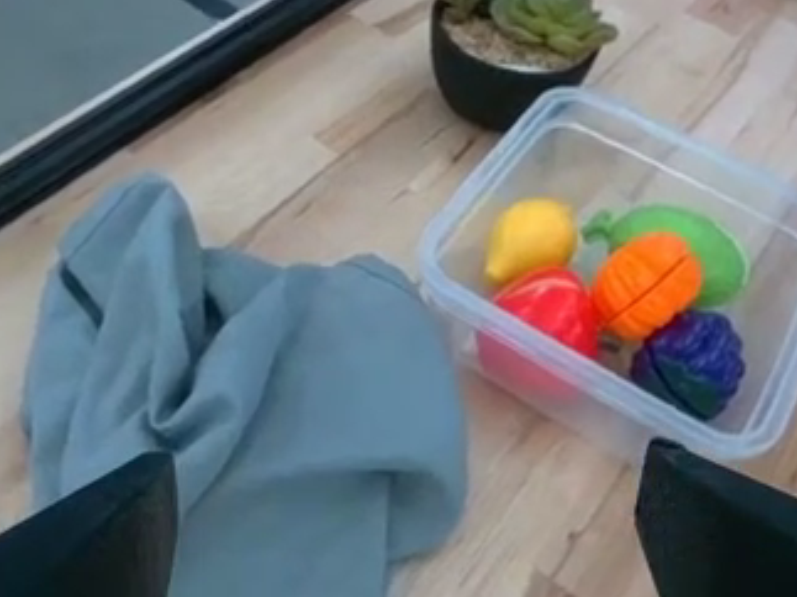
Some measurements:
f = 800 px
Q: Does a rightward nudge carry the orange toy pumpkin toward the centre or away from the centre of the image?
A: away from the centre
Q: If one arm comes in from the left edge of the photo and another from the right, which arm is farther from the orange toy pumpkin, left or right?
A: left
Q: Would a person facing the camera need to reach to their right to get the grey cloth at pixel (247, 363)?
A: yes
